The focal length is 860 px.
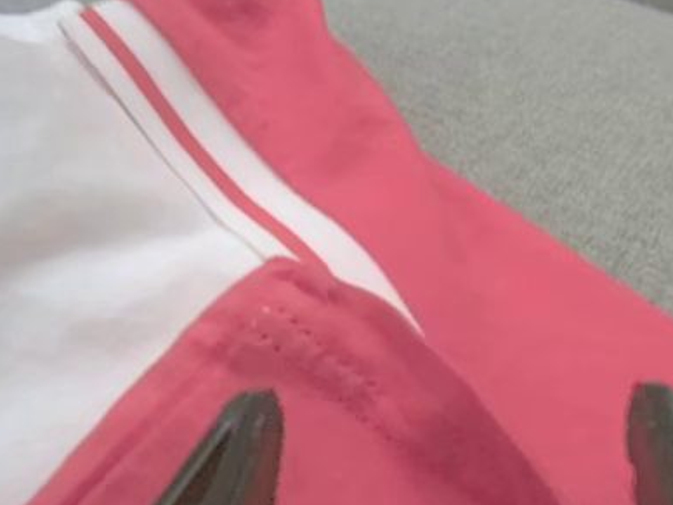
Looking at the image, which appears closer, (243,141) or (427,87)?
(243,141)

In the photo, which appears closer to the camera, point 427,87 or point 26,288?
point 26,288

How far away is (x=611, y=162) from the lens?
8.57 inches

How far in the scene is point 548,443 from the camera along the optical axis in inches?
5.51

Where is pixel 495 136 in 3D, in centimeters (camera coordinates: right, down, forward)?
(4.2, -3.1, 22.8)

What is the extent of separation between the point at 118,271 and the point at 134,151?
27mm

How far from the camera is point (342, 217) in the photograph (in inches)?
6.72

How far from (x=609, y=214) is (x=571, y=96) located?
5.9cm

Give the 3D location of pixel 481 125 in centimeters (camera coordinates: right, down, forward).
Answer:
(3.9, -3.4, 23.3)

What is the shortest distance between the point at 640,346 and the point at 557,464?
1.32 inches

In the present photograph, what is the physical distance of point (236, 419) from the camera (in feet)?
0.33

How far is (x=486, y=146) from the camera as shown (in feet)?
0.73

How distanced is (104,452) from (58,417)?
0.036ft

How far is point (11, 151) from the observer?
160 millimetres

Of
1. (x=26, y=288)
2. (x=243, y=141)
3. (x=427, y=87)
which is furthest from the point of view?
(x=427, y=87)

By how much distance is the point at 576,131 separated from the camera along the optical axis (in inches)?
9.04

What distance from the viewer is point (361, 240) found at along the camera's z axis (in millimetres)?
166

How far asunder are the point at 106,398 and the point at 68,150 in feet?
0.16

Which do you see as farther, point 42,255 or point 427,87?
point 427,87

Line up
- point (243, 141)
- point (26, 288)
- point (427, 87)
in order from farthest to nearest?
point (427, 87) > point (243, 141) > point (26, 288)

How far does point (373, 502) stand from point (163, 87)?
98mm

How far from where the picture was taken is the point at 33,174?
0.522ft

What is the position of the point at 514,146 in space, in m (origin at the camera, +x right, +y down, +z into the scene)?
(0.047, -0.028, 0.224)
